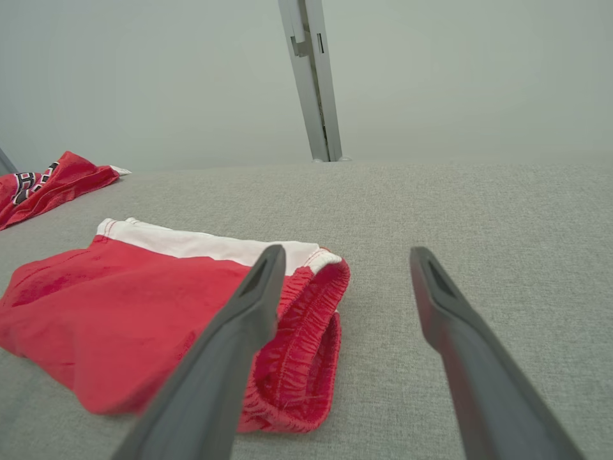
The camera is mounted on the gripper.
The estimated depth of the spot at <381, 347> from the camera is 21.1 cm.
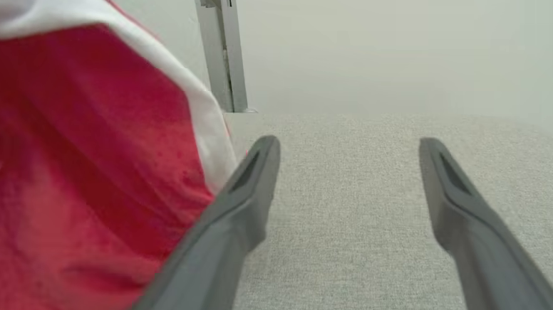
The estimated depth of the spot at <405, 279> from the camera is 24.6 cm.
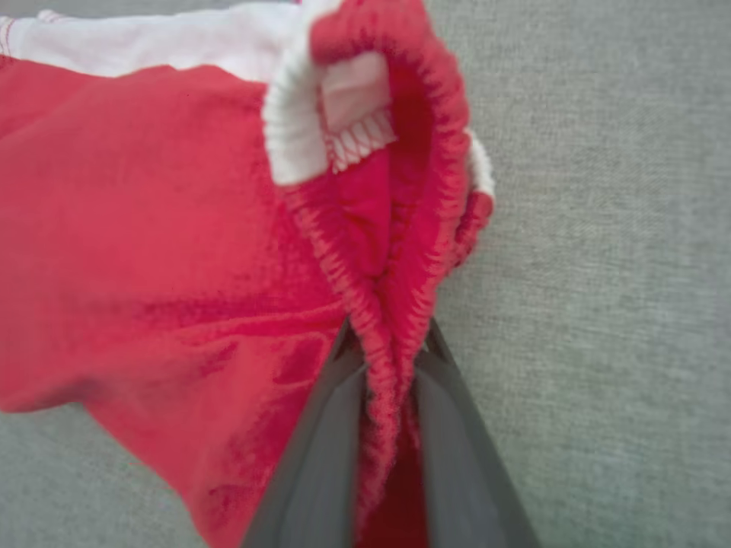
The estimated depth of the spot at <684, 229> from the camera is 9.2 cm.
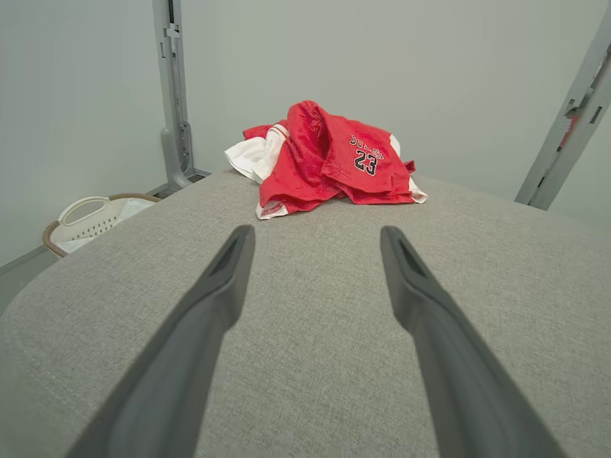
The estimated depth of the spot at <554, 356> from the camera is 22.9 cm.
